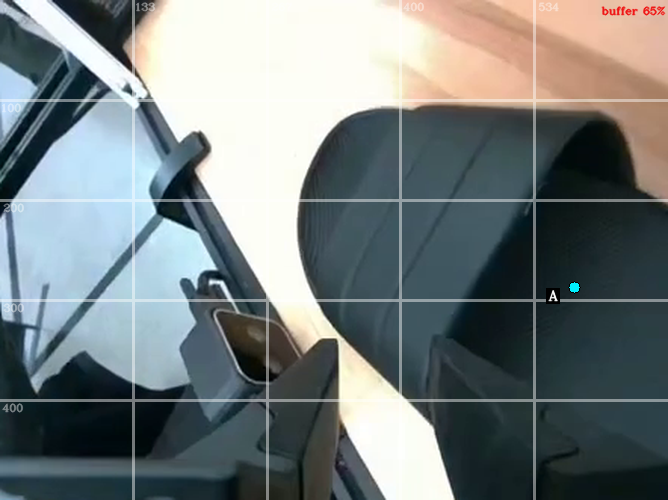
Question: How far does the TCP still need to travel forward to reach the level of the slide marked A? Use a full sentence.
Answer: The fingertips would come level with the slide marked A after a forward move of 6.8 centimeters.

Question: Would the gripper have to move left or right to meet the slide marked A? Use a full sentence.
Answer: The side of the gripper that the slide marked A is on is the right.

